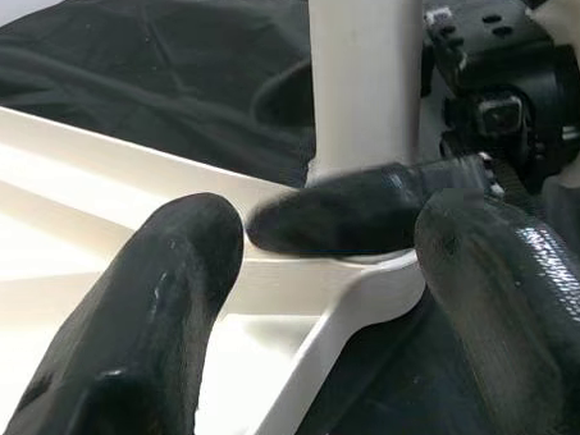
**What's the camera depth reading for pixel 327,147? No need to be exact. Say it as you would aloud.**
nineteen centimetres

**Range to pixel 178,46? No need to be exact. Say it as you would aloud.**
forty-eight centimetres

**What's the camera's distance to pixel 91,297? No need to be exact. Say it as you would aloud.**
seven centimetres

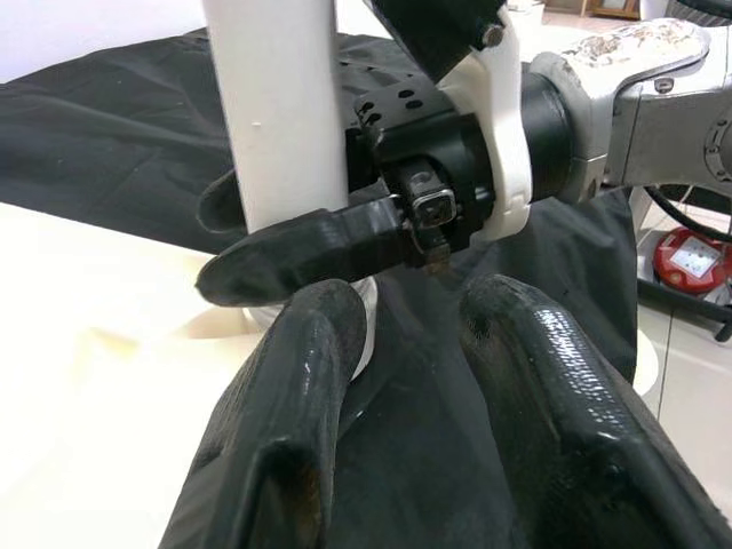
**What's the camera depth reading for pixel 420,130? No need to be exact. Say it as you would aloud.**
fourteen centimetres

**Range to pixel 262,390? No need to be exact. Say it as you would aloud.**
six centimetres

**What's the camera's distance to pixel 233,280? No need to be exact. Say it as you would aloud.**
fourteen centimetres

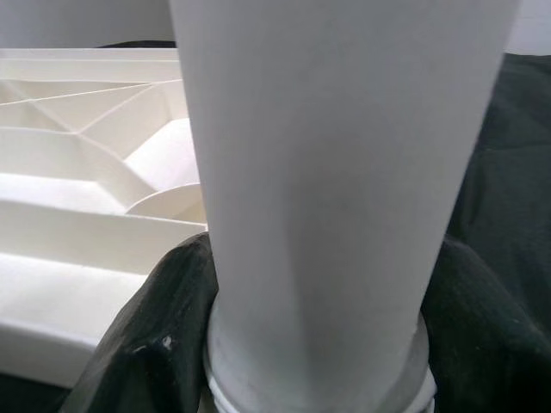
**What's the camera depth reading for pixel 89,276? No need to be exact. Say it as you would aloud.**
fourteen centimetres

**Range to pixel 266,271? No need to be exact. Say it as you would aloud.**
five centimetres

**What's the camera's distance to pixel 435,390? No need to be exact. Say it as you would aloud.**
six centimetres

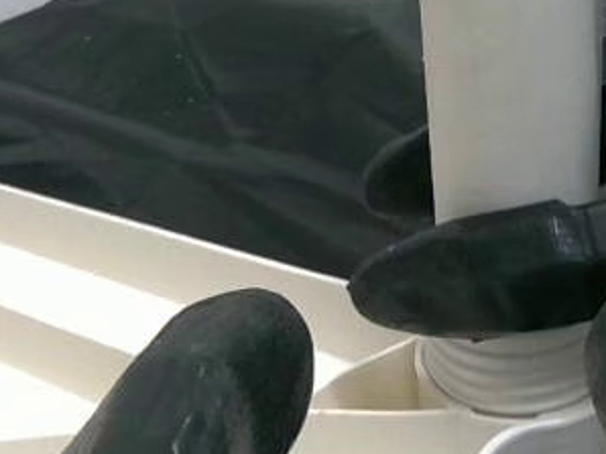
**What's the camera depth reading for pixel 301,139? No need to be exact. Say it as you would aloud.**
forty-two centimetres

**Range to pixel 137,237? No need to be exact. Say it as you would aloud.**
twenty-nine centimetres

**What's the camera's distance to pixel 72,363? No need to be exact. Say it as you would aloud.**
twenty-five centimetres

